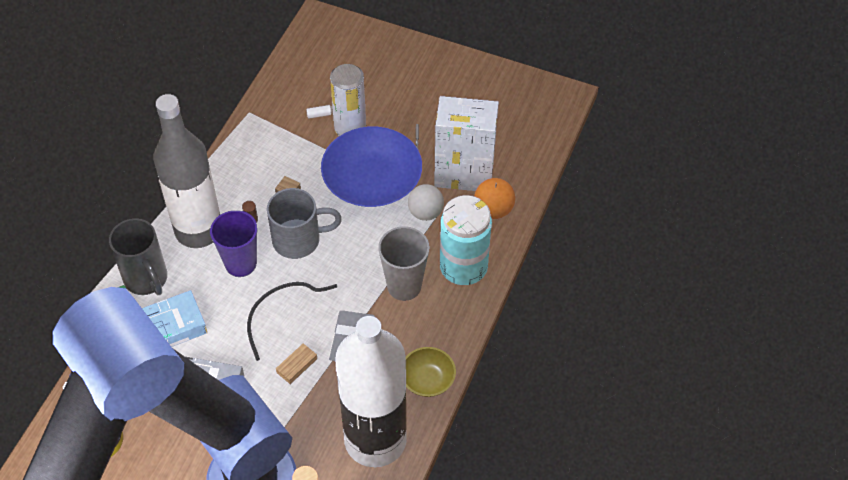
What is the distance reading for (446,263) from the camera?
6.174ft

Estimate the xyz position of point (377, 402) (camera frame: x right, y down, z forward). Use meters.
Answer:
(-0.059, 0.205, 1.585)

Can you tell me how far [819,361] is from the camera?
8.361 feet

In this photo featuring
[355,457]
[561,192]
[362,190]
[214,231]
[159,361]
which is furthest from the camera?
[561,192]

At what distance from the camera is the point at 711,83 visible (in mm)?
2967

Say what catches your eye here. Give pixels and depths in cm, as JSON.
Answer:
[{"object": "can", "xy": [348, 98], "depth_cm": 198.3}, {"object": "bowl", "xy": [429, 371], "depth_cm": 182.7}]

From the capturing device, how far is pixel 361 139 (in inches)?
80.67

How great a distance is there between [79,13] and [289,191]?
1421 millimetres

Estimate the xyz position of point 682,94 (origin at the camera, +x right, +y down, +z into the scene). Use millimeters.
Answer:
(606, -341, 2948)

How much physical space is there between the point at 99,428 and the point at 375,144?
89.6 cm

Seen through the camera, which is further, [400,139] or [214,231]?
[400,139]

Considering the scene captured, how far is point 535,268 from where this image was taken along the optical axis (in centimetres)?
267.1

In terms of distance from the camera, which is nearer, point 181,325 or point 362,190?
point 181,325

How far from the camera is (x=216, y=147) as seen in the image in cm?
206.4

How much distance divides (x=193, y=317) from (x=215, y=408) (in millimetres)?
430

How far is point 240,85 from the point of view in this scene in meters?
2.96

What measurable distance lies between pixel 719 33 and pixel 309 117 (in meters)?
1.36

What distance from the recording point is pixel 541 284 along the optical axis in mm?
2649
